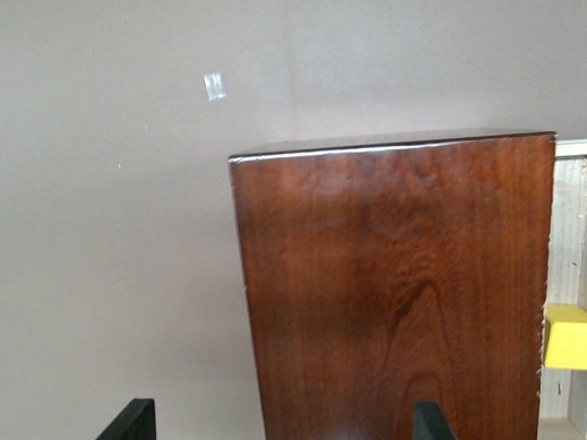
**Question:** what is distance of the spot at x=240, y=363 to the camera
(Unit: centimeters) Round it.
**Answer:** Approx. 63 cm

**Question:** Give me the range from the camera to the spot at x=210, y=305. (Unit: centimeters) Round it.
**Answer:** Approx. 61 cm

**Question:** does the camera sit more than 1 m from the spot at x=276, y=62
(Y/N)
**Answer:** N

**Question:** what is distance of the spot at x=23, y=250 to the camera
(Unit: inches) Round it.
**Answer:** Approx. 25 in

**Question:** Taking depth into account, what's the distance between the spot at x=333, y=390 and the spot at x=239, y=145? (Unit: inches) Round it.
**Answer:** Approx. 13 in

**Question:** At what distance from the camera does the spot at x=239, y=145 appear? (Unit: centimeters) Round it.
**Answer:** Approx. 56 cm

